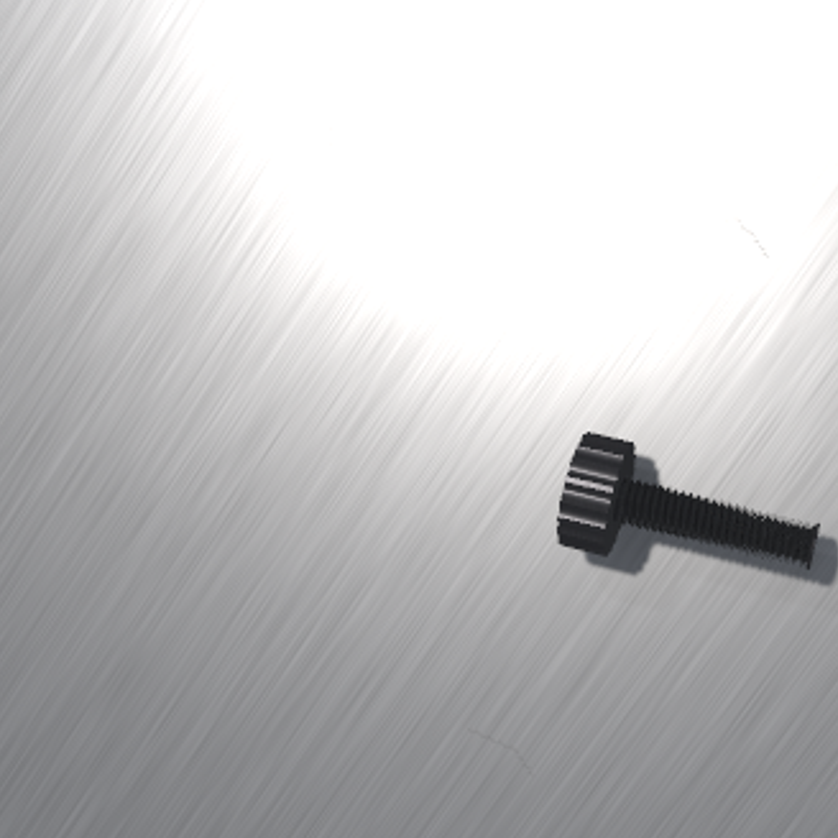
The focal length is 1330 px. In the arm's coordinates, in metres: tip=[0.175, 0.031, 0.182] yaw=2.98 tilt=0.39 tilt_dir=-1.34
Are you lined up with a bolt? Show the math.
Bolt: pixel (617, 502)
Where the gripper would land: (721, 550)
Gap right in the picture ≈ -0.019 m
Gap up in the picture ≈ 0.010 m
Picture right, in the arm's axes = (cos(yaw), sin(yaw)) = (cos(2.98), sin(2.98)) = (-0.987, 0.161)
Picture up, in the arm's axes = (-sin(yaw), cos(yaw)) = (-0.161, -0.987)
Move = gap right × picture right + gap up × picture up = -0.019 × (-0.987, 0.161) + 0.010 × (-0.161, -0.987) = (0.017, -0.013) m
Target = tip + move = (0.175, 0.031) + (0.017, -0.013) = (0.192, 0.018) m
Length of the move = √(0.017² + (-0.013)²) = 0.021 m
Lined up (within 0.02 m)? 0.021 ≥ 0.02, so no
